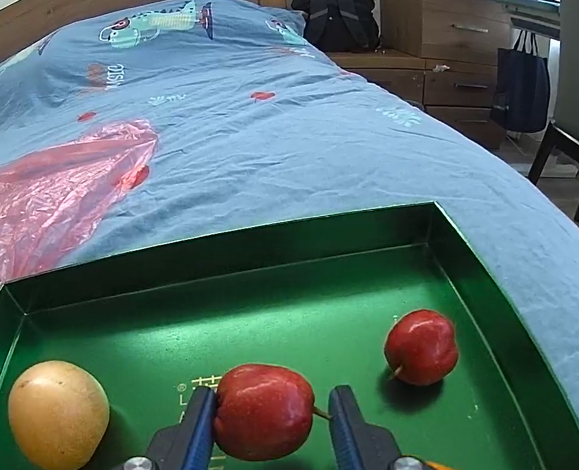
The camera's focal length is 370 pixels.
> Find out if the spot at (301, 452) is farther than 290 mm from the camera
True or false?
False.
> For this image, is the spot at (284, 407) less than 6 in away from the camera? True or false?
True.
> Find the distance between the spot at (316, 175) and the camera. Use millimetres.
320 mm.
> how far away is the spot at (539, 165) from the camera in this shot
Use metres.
0.850 m.
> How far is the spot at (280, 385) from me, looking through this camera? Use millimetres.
103 mm.
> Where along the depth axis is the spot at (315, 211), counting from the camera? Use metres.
0.275 m.
